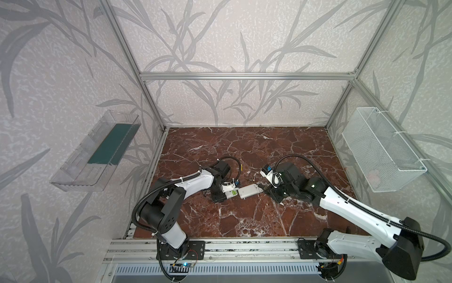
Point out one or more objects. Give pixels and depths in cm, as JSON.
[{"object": "white wire mesh basket", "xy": [385, 160], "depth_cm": 65.1}]
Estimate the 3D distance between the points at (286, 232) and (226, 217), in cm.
28.7
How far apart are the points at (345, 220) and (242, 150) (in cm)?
70.2
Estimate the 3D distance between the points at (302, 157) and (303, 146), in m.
0.533
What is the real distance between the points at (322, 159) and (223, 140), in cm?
64.0
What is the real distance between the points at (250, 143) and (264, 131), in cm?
15.4
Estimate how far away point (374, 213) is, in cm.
45.1
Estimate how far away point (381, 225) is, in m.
0.429
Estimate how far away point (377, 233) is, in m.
0.436
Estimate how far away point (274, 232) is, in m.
0.809
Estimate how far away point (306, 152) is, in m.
1.109
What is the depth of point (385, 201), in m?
0.804
